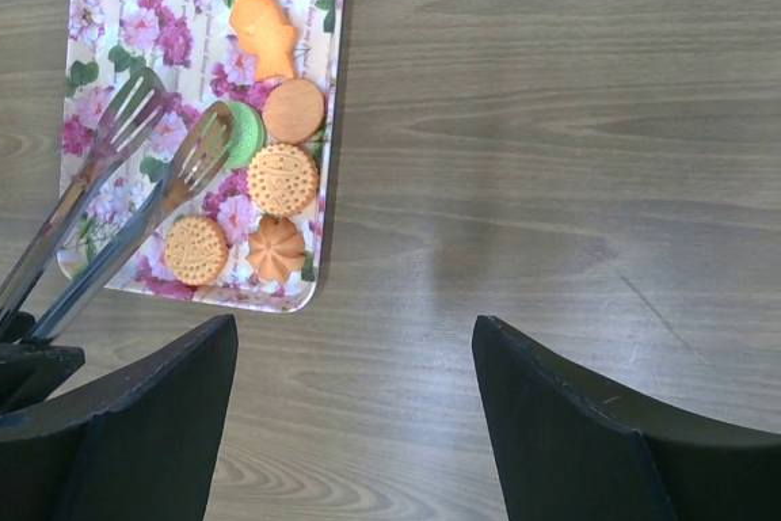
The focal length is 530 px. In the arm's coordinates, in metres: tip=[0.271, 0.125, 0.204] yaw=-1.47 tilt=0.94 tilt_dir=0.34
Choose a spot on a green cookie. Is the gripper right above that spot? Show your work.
Green cookie: at (242, 130)
Spot straight below the gripper: (447, 300)
Offset right in the image ≈ -0.129 m
Offset up in the image ≈ 0.112 m
Image right, in the arm's axes = (cos(yaw), sin(yaw)) = (cos(-1.47), sin(-1.47)) = (0.101, -0.995)
Image up, in the arm's axes = (-sin(yaw), cos(yaw)) = (0.995, 0.101)
Move = offset right · image right + offset up · image up = -0.129 · (0.101, -0.995) + 0.112 · (0.995, 0.101) = (0.098, 0.140) m
New position = tip + move = (0.271, 0.125) + (0.098, 0.140) = (0.369, 0.265) m
Length of the move = √(0.098² + 0.140²) = 0.171 m
Lined up (within 0.02 m)? 0.171 ≥ 0.02, so no
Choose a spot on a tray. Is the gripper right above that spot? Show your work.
Tray: at (90, 75)
Spot straight below the gripper: (447, 300)
Offset right in the image ≈ -0.264 m
Offset up in the image ≈ 0.169 m
Image right, in the arm's axes = (cos(yaw), sin(yaw)) = (cos(-1.47), sin(-1.47)) = (0.101, -0.995)
Image up, in the arm's axes = (-sin(yaw), cos(yaw)) = (0.995, 0.101)
Move = offset right · image right + offset up · image up = -0.264 · (0.101, -0.995) + 0.169 · (0.995, 0.101) = (0.141, 0.280) m
New position = tip + move = (0.271, 0.125) + (0.141, 0.280) = (0.412, 0.405) m
Length of the move = √(0.141² + 0.280²) = 0.313 m
Lined up (within 0.02 m)? 0.313 ≥ 0.02, so no
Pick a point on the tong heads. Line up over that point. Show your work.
Tong heads: at (194, 160)
Spot straight below the gripper: (447, 300)
Offset right in the image ≈ -0.147 m
Offset up in the image ≈ 0.088 m
Image right, in the arm's axes = (cos(yaw), sin(yaw)) = (cos(-1.47), sin(-1.47)) = (0.101, -0.995)
Image up, in the arm's axes = (-sin(yaw), cos(yaw)) = (0.995, 0.101)
Move = offset right · image right + offset up · image up = -0.147 · (0.101, -0.995) + 0.088 · (0.995, 0.101) = (0.073, 0.155) m
New position = tip + move = (0.271, 0.125) + (0.073, 0.155) = (0.344, 0.280) m
Length of the move = √(0.073² + 0.155²) = 0.171 m
Lined up before the move (within 0.02 m)? 0.171 ≥ 0.02, so no
